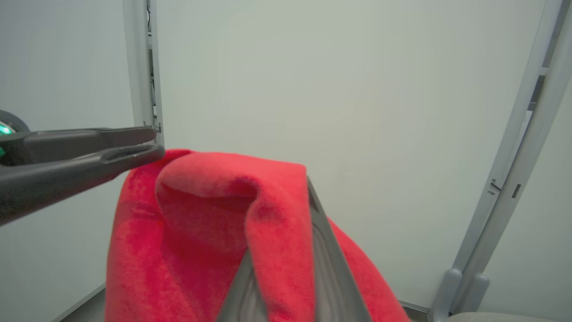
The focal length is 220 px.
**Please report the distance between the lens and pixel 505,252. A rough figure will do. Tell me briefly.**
The z-distance from the camera to pixel 505,252 is 496 mm.

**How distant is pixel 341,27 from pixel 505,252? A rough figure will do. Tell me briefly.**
The segment joining pixel 505,252 and pixel 341,27 has a length of 644 mm.

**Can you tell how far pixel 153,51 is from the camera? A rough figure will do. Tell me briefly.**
The z-distance from the camera to pixel 153,51 is 581 mm.

